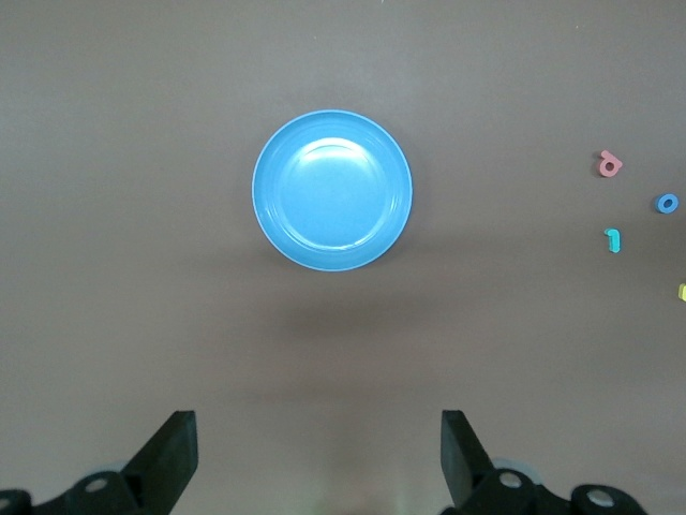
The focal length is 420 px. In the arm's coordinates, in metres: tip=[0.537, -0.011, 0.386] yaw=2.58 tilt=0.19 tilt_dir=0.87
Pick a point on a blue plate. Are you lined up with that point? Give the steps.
Blue plate: pixel (332, 181)
Going straight down, the gripper lands at: (345, 227)
Gap right in the picture ≈ -0.016 m
Gap up in the picture ≈ 0.059 m
Picture right, in the arm's axes = (cos(yaw), sin(yaw)) = (cos(2.58), sin(2.58)) = (-0.846, 0.533)
Picture up, in the arm's axes = (-sin(yaw), cos(yaw)) = (-0.533, -0.846)
Move = gap right · picture right + gap up · picture up = -0.016 · (-0.846, 0.533) + 0.059 · (-0.533, -0.846) = (-0.018, -0.058) m
Goal = tip + move = (0.537, -0.011) + (-0.018, -0.058) = (0.519, -0.069) m
Length of the move = √((-0.018)² + (-0.058)²) = 0.061 m
Lined up (within 0.02 m)? 0.061 ≥ 0.02, so no
